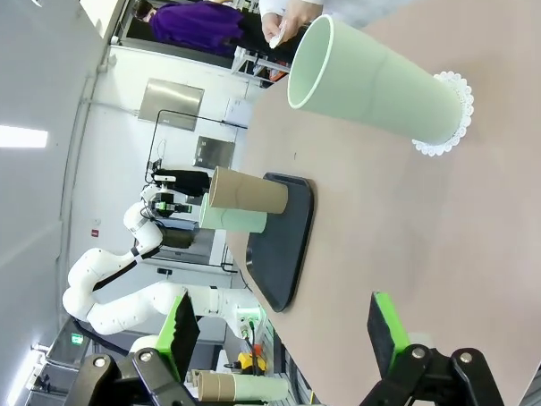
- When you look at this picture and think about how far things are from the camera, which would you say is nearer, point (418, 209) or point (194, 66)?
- Point (418, 209) sits closer.
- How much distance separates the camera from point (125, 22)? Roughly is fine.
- Around 4.0 meters.
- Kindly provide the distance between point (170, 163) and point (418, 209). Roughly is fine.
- 4.3 meters
